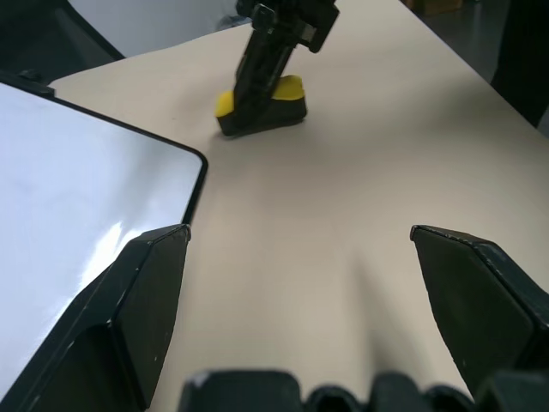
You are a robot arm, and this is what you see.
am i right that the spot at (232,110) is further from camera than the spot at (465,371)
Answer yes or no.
Yes.
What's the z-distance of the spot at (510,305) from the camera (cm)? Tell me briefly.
Roughly 6.2 cm from the viewpoint.
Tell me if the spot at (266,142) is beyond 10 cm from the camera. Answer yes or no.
Yes.
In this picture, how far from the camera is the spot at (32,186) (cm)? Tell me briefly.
It's about 16.7 cm away.
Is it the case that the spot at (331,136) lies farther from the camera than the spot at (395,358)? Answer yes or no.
Yes.
